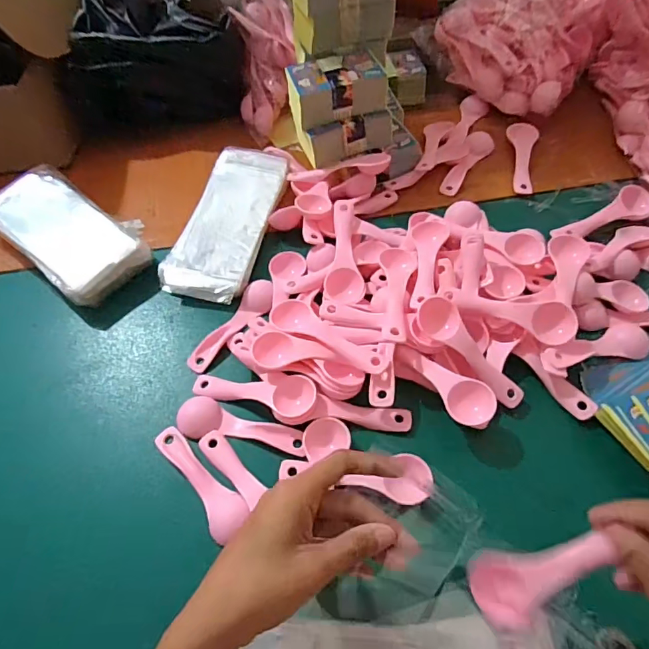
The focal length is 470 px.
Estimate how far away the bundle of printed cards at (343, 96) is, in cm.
48.5
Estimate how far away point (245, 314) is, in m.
0.430
